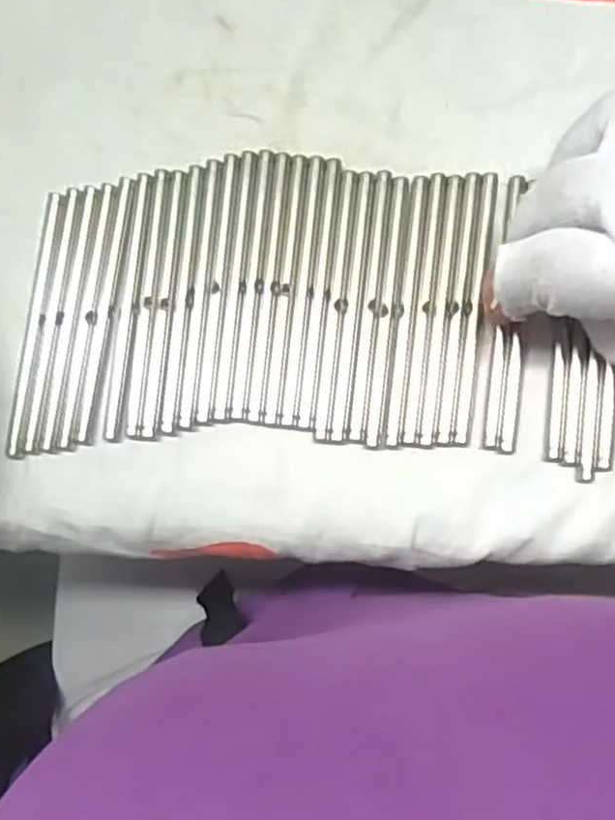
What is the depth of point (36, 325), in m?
0.253
